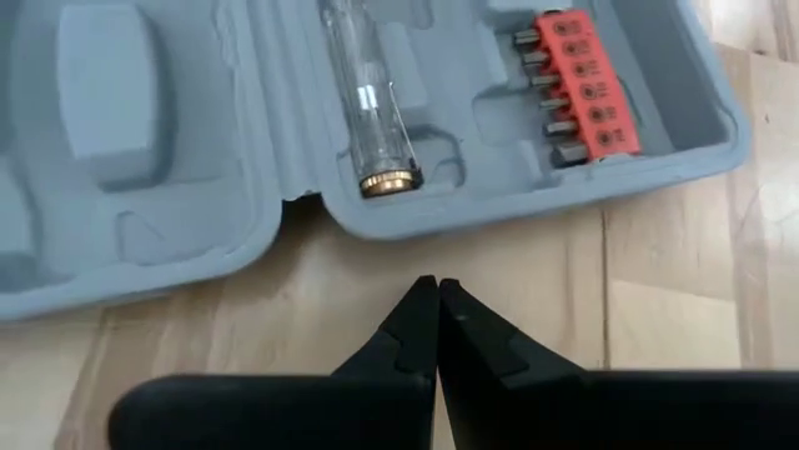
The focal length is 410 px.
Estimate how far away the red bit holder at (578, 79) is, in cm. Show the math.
Actual span: about 2.1 cm
Edges: (550, 98), (616, 76)
Span in the image = sqrt((616 - 550)^2 + (98 - 76)^2) = 70 px
Distance = focal length * actual span / span in the image = 410 * 2.1 / 70 = 12.3 cm
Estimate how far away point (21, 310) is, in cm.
8.4
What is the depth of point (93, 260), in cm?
9.9
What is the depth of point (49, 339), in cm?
9.7
